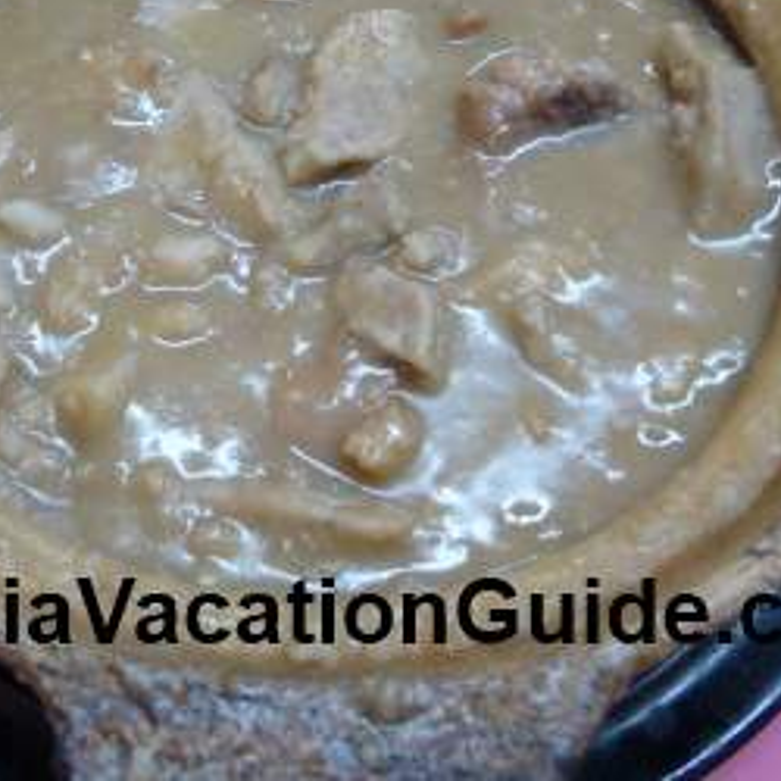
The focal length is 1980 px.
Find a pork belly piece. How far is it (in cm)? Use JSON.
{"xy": [716, 132], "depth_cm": 37.5}
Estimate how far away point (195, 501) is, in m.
0.342
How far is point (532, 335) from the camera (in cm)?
35.8
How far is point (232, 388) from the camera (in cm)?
35.4
